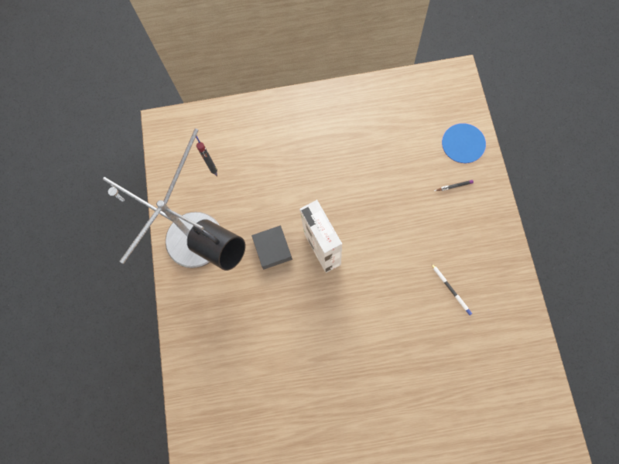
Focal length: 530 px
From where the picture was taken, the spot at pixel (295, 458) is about 105.7 cm away.
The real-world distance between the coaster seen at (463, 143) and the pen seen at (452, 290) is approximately 34.6 cm.
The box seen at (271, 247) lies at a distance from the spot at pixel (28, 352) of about 116.7 cm.
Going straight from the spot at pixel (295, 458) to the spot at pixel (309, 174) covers 60.6 cm.
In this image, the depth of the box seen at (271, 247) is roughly 115.0 cm.
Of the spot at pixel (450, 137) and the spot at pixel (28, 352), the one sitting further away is the spot at pixel (28, 352).
